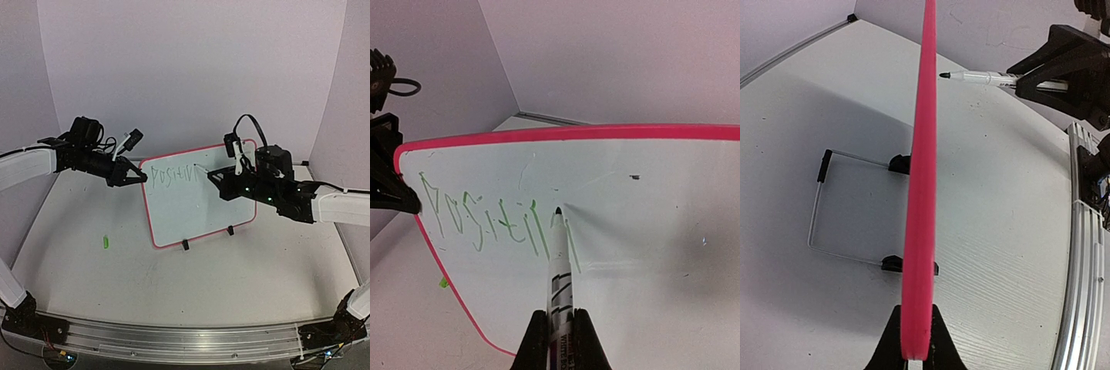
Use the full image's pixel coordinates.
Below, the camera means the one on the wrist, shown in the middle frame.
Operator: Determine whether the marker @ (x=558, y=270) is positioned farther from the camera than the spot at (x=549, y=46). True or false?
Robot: false
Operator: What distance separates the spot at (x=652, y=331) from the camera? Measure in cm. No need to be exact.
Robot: About 17 centimetres.
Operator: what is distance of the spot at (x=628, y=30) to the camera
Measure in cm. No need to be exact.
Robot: It's 45 centimetres away.
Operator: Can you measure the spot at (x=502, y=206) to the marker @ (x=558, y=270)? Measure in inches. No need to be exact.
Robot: Roughly 3 inches.
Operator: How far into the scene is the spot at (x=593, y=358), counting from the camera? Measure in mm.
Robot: About 62 millimetres from the camera.
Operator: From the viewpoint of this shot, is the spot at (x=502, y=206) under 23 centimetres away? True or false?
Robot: true
